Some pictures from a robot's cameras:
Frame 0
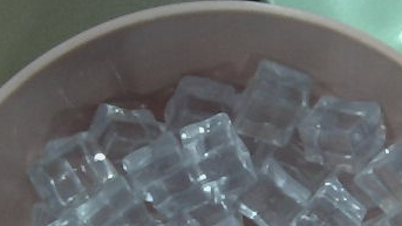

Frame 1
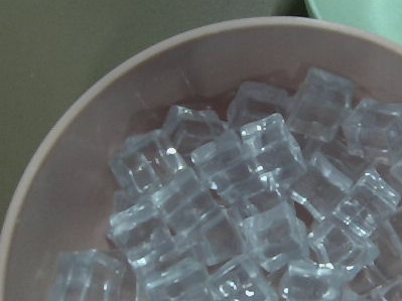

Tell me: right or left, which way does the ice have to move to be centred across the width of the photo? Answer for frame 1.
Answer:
left
